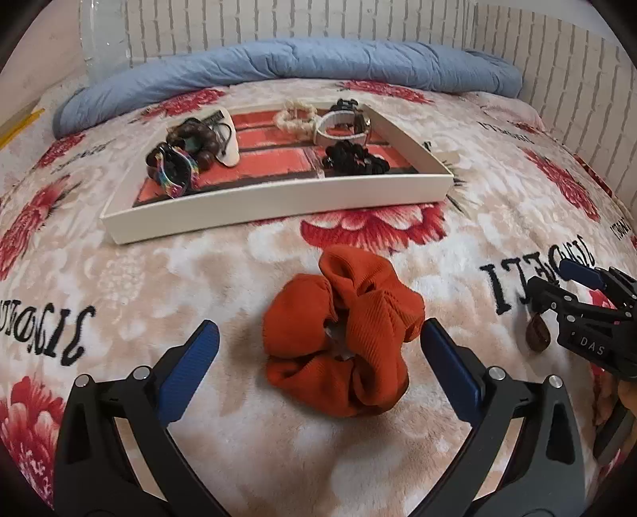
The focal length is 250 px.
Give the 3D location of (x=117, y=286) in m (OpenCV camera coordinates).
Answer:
(-0.162, 0.027, 0.148)

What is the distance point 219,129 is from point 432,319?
0.31 metres

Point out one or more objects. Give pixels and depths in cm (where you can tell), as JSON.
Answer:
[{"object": "orange scrunchie", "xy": [342, 338]}, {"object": "white tray", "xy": [279, 203], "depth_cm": 18.8}, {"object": "floral blanket", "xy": [199, 271], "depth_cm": 16.6}]

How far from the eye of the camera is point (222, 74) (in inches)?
22.66

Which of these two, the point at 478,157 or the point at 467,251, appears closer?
the point at 467,251

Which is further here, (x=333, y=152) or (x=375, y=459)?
(x=333, y=152)

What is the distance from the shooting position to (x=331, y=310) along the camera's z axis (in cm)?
12.2

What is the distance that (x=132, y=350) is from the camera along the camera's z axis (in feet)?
0.39

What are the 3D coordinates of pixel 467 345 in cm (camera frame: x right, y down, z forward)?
(9.7, 6.0, 13.1)

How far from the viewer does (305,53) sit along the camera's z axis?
0.59 metres

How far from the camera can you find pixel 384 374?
0.08 meters

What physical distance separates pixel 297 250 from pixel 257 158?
145 mm

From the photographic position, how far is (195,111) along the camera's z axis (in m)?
0.43

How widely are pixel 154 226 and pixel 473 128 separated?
62.7cm

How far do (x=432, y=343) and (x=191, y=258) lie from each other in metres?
0.17

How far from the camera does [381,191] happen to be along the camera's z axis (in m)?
0.20

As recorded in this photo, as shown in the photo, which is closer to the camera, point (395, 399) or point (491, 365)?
point (395, 399)

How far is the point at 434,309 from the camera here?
15.2 cm
